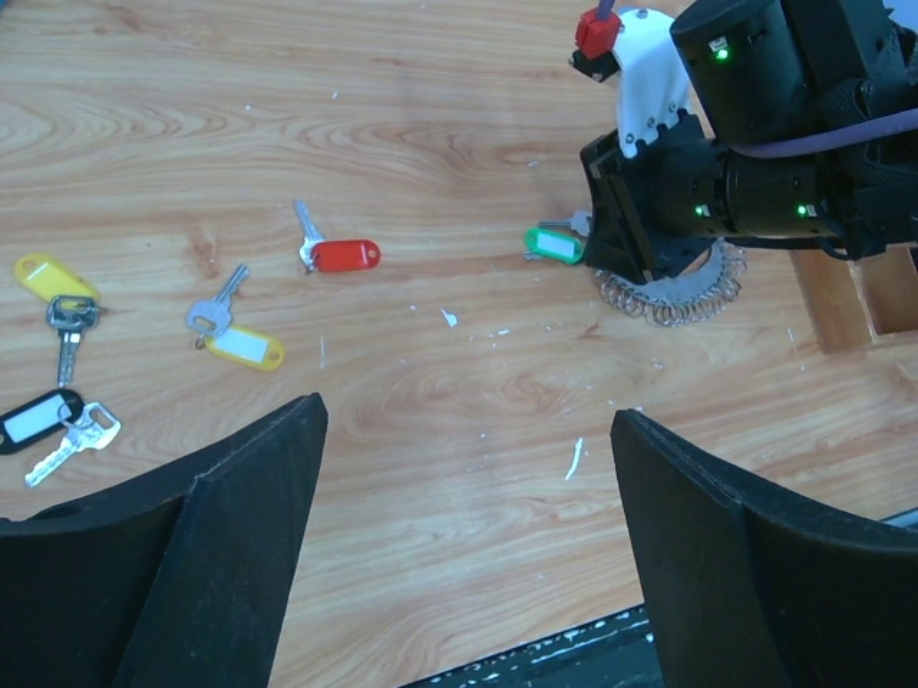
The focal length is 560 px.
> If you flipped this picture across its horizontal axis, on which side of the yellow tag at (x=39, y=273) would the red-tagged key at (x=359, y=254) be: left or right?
Right.
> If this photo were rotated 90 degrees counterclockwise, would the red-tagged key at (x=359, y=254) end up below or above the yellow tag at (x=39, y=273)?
Above.
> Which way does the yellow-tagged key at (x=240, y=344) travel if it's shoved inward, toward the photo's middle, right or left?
Right.
